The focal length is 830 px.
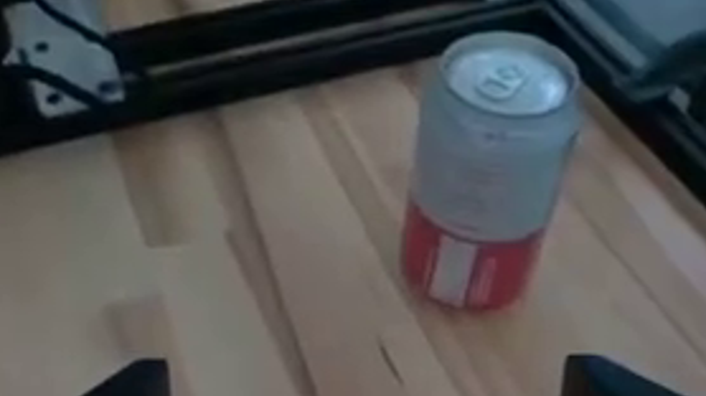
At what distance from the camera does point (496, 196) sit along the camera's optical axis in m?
0.346

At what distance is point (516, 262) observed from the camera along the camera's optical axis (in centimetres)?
38.0

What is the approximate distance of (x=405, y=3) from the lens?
23.01 inches

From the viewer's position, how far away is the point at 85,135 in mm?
483

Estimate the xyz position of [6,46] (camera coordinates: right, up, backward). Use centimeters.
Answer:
(-19.2, 8.3, -44.2)

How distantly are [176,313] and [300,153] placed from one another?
0.132m

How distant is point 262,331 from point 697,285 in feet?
0.715

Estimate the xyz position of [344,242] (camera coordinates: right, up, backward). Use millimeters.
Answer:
(-6, -24, -434)

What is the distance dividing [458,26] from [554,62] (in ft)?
0.697

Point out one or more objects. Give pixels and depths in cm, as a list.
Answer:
- lone can (491, 168): 33.5 cm

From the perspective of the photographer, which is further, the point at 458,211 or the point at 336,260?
the point at 336,260

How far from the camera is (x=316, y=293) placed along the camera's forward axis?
1.343 feet

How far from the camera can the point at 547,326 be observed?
40.3cm

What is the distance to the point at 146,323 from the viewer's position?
391 millimetres

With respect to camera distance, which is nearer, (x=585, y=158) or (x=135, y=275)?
(x=135, y=275)

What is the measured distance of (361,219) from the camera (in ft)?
1.466

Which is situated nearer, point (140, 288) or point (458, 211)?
point (458, 211)

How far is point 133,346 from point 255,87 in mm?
197
